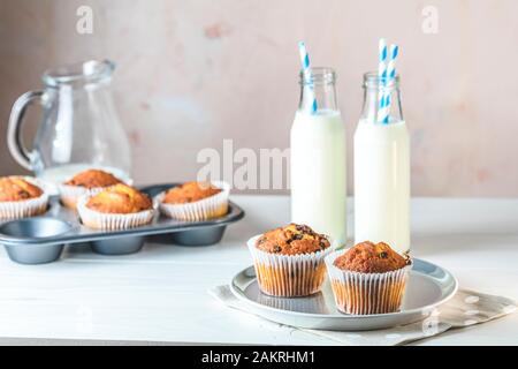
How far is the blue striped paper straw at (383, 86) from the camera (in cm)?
141.1
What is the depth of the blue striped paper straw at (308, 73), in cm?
145.0
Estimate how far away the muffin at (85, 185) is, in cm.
161.1
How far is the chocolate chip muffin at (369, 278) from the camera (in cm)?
128.3
